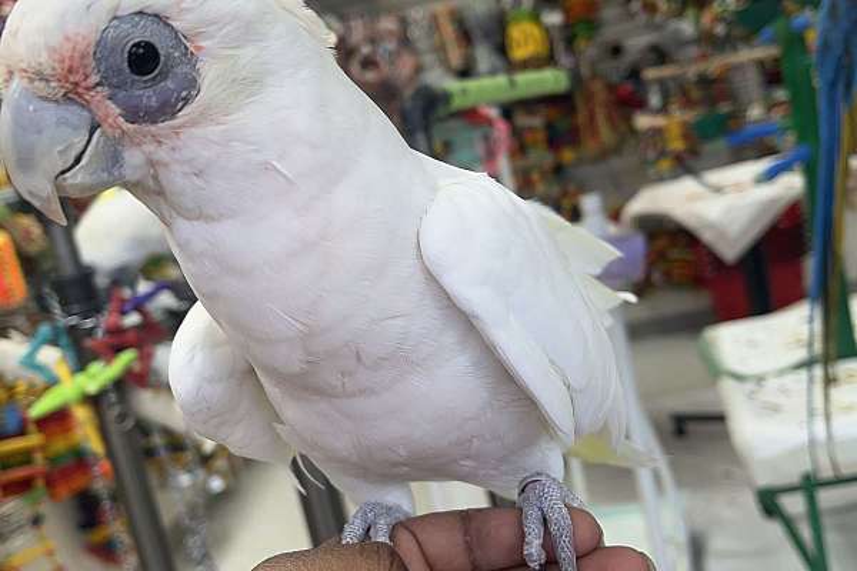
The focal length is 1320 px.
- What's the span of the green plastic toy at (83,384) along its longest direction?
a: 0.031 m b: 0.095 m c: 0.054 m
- b
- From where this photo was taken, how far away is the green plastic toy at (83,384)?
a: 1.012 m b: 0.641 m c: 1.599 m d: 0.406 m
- a
